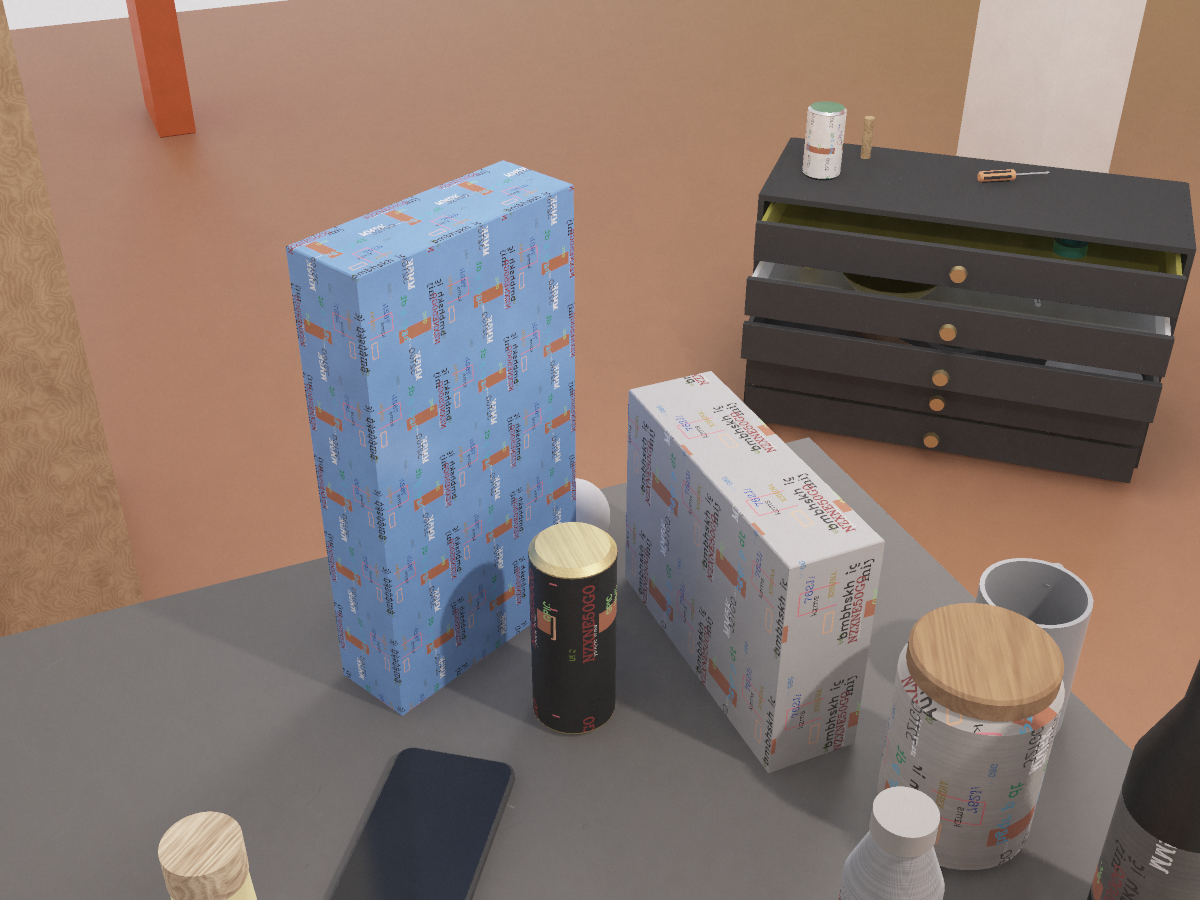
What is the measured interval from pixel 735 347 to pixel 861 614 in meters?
1.967

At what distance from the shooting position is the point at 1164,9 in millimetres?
4775

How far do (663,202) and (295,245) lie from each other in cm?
267.3

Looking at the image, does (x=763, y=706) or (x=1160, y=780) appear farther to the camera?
(x=763, y=706)

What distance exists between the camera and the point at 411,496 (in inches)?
31.40

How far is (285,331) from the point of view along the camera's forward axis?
109.39 inches

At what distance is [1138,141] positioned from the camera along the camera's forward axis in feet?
12.134

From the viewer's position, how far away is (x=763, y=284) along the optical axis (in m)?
2.257

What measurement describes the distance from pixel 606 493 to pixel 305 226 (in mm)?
2314

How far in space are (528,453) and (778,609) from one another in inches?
7.86

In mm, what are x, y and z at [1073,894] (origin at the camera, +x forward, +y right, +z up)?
(758, 265, -249)

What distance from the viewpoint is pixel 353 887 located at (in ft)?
2.462

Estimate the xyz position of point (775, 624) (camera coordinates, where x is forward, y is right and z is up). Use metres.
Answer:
(0.775, 0.100, -0.100)

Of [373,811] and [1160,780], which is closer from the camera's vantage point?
[1160,780]

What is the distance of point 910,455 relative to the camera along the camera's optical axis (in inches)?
94.69

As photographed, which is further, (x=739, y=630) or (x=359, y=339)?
(x=739, y=630)

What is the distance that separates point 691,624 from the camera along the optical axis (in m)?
0.892
